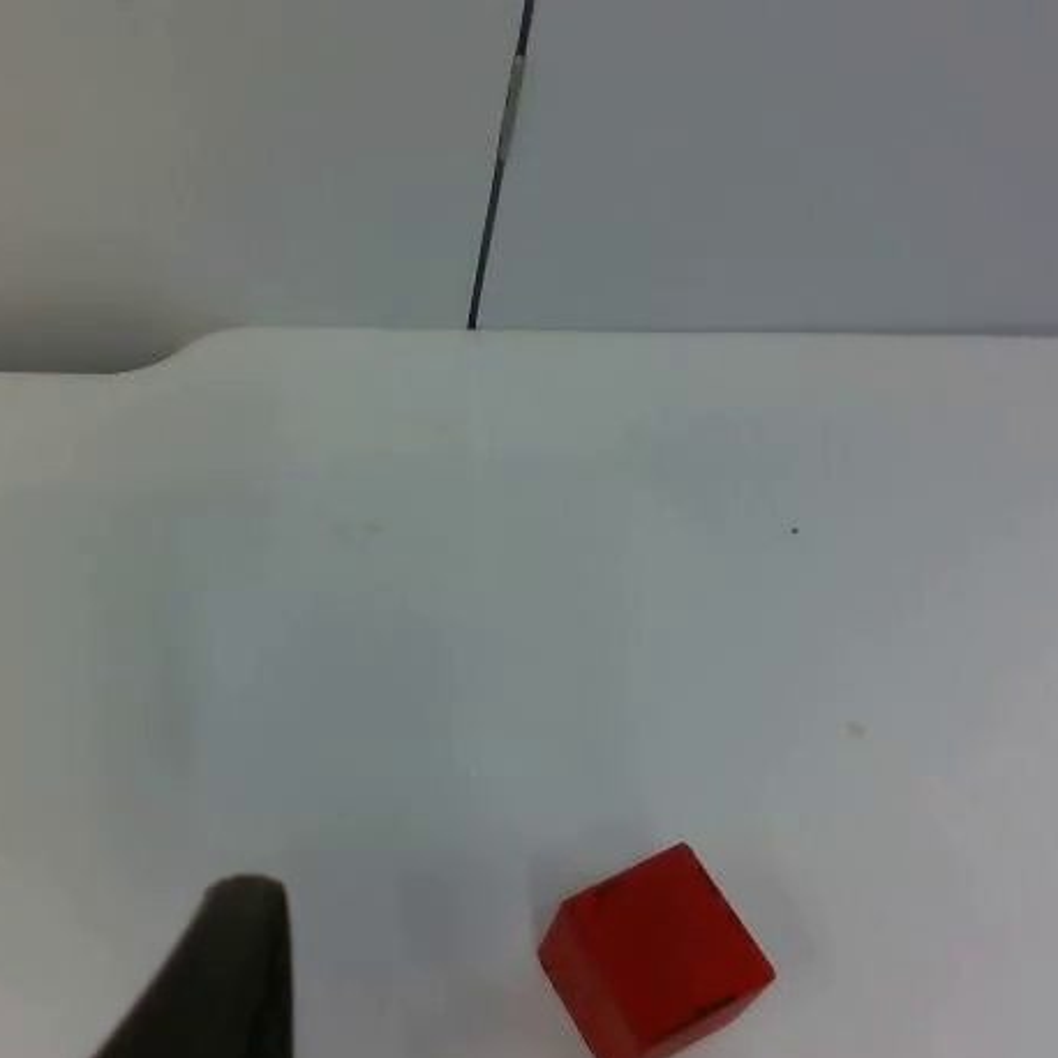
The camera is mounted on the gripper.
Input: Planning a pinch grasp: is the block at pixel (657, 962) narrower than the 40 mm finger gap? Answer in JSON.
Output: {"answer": false}
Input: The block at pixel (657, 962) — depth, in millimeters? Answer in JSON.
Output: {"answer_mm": 441}
